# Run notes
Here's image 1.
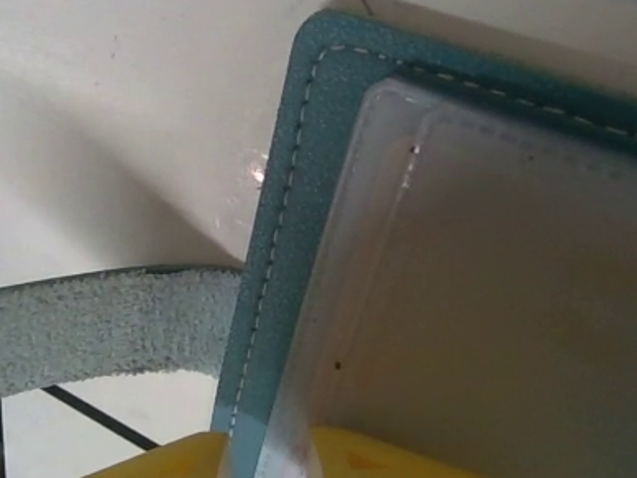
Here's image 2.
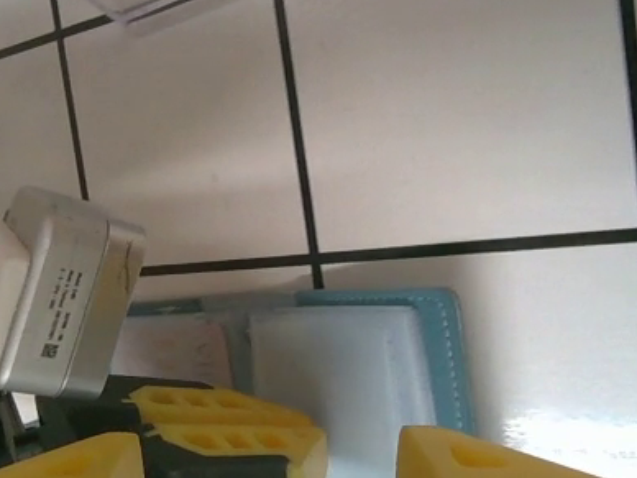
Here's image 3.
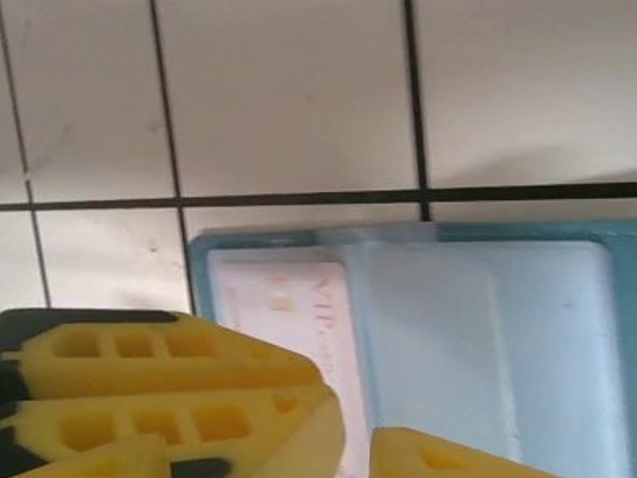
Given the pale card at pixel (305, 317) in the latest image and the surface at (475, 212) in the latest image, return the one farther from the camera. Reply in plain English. the pale card at pixel (305, 317) in the latest image
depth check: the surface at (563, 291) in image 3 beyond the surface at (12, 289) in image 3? no
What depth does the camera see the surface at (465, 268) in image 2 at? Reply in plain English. Maybe 204 mm.
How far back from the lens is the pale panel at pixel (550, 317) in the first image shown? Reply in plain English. Roughly 73 mm from the viewpoint.
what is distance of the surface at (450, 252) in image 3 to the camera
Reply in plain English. Around 192 mm.
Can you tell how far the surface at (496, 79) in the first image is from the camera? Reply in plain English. Somewhere near 70 mm.
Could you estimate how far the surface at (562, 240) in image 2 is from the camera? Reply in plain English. Looks like 193 mm.
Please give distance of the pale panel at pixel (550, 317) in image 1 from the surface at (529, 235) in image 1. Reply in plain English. Roughly 10 mm in a straight line.
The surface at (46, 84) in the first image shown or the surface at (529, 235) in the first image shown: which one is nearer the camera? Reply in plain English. That would be the surface at (529, 235) in the first image shown.
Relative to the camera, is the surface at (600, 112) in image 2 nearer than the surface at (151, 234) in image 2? yes
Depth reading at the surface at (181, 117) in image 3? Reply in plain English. 237 mm from the camera.
